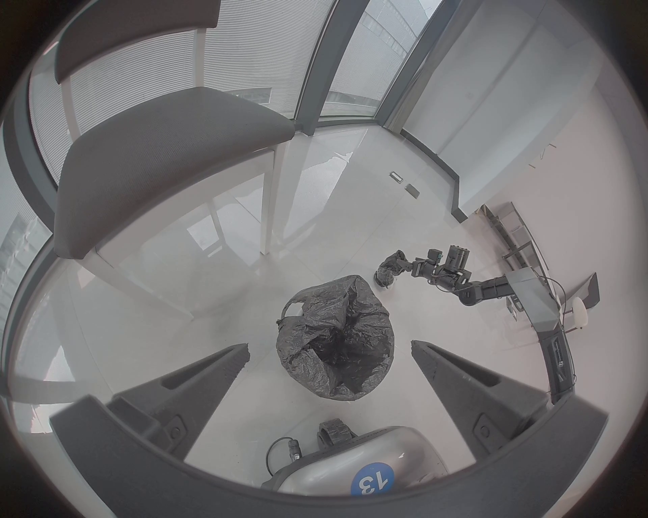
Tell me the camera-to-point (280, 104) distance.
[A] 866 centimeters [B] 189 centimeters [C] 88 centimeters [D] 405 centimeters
[C] 88 centimeters
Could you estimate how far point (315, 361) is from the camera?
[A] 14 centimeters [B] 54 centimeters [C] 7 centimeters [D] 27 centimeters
[D] 27 centimeters
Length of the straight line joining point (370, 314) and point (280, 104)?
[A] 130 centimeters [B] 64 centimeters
[A] 130 centimeters
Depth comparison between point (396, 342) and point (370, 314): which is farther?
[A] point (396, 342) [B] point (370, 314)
[A] point (396, 342)
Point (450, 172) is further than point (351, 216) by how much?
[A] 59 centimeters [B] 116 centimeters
[B] 116 centimeters
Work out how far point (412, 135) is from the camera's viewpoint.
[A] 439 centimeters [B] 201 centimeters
[B] 201 centimeters
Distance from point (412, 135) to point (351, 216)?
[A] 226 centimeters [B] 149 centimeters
[A] 226 centimeters
